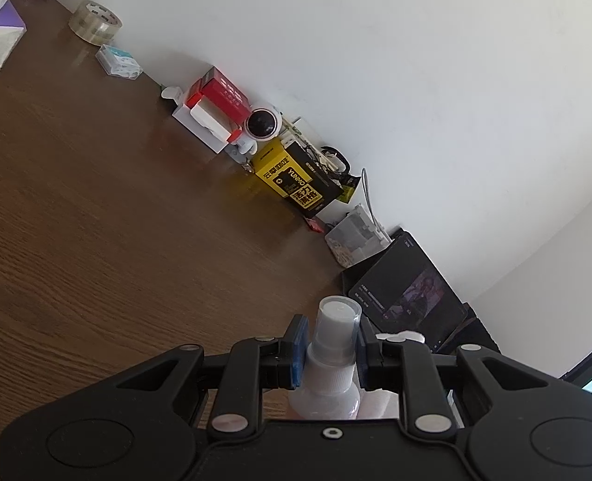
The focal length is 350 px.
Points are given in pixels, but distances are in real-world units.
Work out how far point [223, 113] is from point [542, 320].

57.4 inches

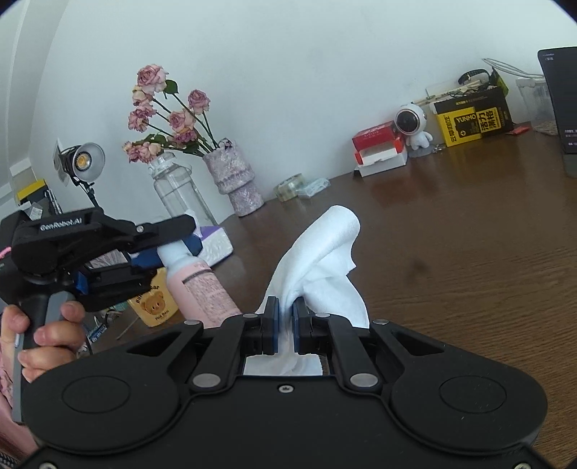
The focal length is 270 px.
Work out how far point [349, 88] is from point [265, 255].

19.1 inches

